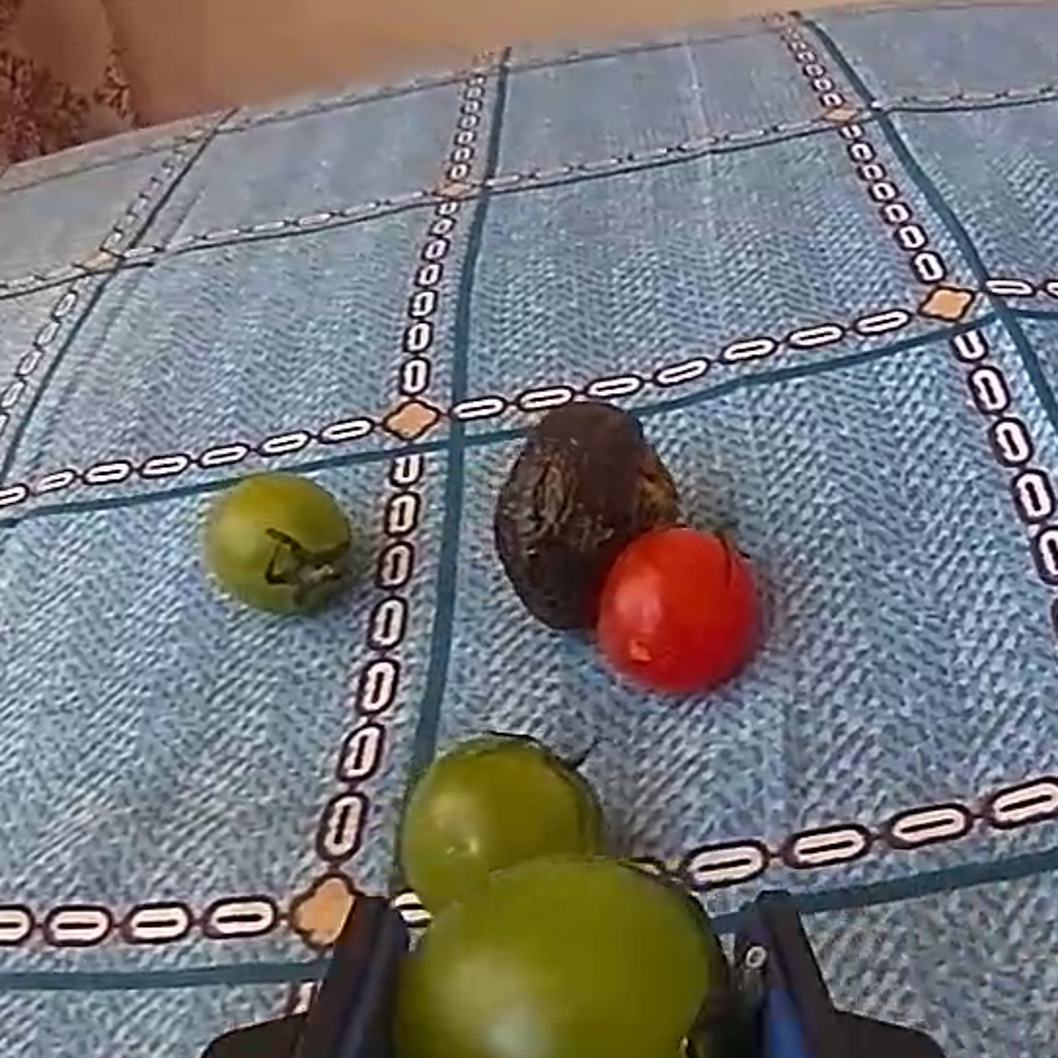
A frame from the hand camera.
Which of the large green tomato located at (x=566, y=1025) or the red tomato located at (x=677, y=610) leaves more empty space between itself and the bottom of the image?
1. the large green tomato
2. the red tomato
2. the red tomato
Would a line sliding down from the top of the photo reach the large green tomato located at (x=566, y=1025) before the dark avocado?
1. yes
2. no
2. no
